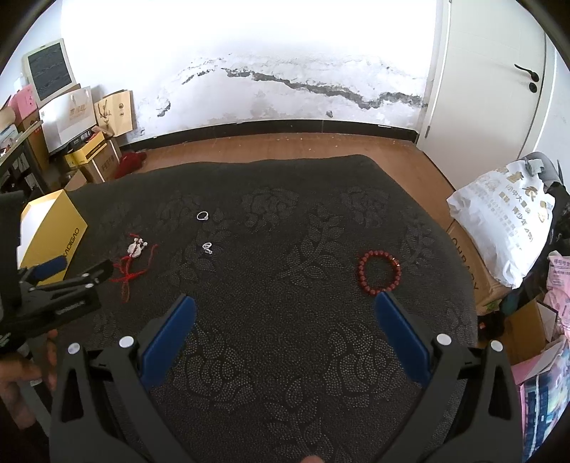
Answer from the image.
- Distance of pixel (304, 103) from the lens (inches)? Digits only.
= 51.1
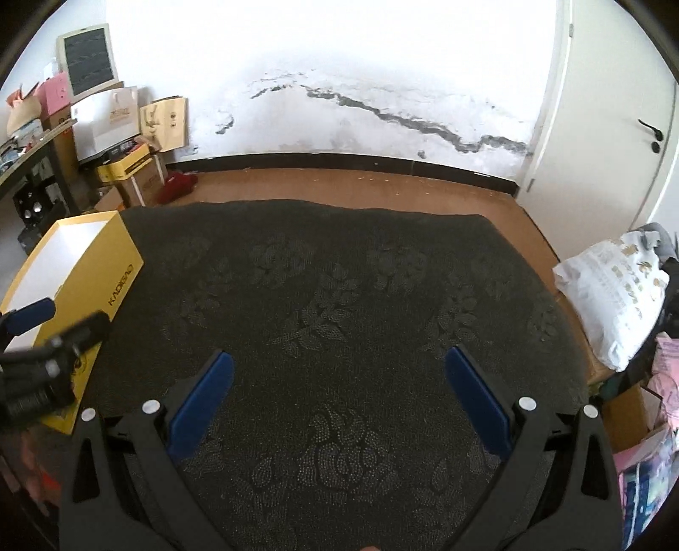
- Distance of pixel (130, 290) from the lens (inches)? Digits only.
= 11.7
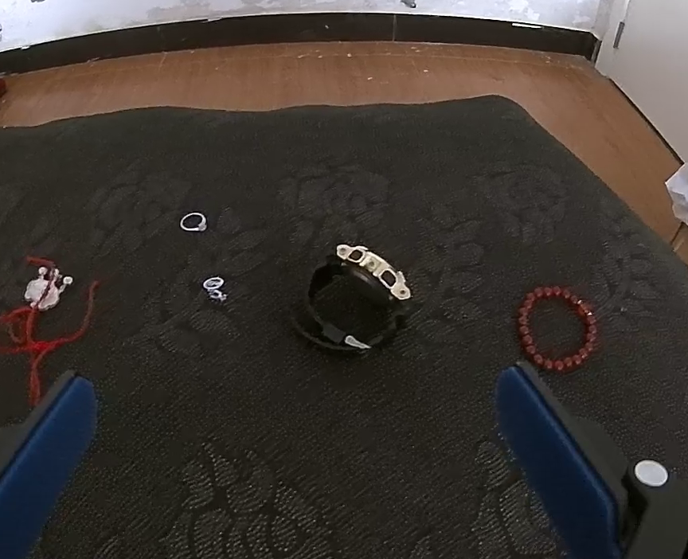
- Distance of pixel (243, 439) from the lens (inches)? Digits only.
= 10.1
